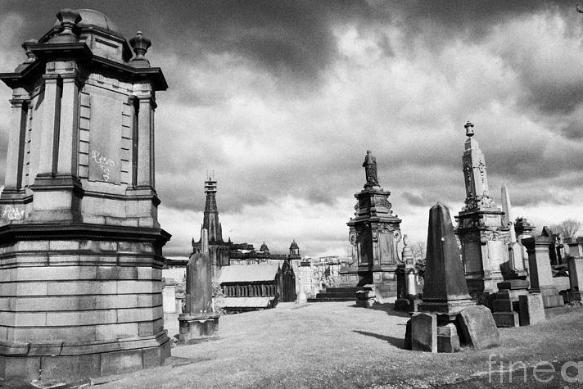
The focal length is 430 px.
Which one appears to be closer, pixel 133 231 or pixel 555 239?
pixel 133 231

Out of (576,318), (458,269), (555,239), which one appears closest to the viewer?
(458,269)

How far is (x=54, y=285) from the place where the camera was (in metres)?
8.99

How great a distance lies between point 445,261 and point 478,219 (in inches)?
591

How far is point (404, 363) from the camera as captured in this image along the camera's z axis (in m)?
8.49

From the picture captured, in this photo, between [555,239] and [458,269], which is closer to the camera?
[458,269]

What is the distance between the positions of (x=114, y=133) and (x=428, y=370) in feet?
29.5

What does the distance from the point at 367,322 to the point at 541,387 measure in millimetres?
10326

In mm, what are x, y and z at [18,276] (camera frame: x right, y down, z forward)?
(-5821, 1748, 8913)

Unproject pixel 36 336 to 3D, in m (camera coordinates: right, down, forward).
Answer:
(-5.36, 2.98, 8.80)

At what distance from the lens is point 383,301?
2500cm

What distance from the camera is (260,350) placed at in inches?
435

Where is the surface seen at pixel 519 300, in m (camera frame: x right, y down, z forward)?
(6.80, 3.19, 13.34)

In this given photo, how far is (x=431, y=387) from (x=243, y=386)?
300cm

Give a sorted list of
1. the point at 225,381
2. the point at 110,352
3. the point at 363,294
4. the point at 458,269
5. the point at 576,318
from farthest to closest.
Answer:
the point at 363,294, the point at 576,318, the point at 458,269, the point at 110,352, the point at 225,381

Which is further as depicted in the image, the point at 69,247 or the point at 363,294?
the point at 363,294

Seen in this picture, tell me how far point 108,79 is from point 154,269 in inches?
200

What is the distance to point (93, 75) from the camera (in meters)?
10.8

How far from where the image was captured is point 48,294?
8.93m

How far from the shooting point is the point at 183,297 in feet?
99.2

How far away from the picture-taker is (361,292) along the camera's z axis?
898 inches

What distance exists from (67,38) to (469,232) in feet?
71.7

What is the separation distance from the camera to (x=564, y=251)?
34.1 metres
